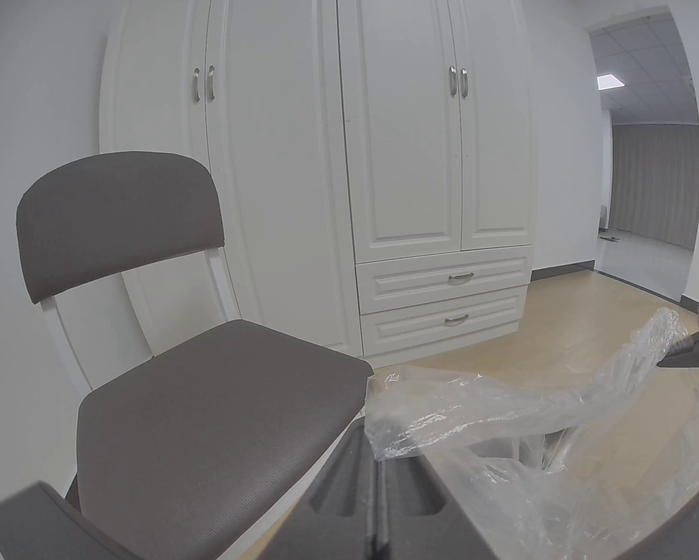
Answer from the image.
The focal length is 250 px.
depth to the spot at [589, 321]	98 cm
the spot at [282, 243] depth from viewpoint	74 cm
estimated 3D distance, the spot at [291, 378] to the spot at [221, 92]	78 cm
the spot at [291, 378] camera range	31 cm
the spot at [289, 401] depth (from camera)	27 cm
